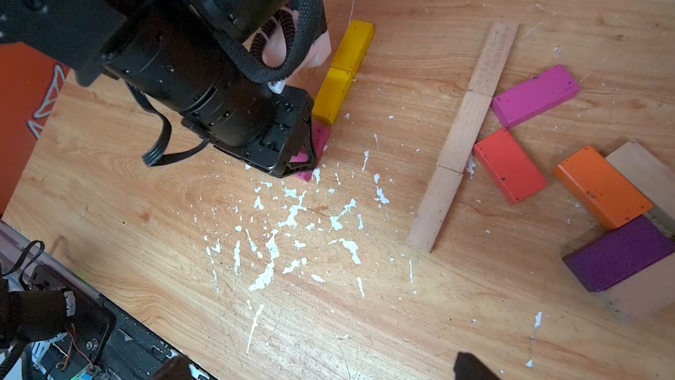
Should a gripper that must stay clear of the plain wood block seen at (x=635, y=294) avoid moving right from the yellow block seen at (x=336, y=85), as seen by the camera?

yes

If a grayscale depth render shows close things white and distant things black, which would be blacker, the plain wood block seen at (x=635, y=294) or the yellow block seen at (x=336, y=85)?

the yellow block

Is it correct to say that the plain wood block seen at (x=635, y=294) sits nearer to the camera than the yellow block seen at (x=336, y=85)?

yes

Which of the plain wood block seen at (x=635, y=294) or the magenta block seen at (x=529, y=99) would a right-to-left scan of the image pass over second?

the magenta block

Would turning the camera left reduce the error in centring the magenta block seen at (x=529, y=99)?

no

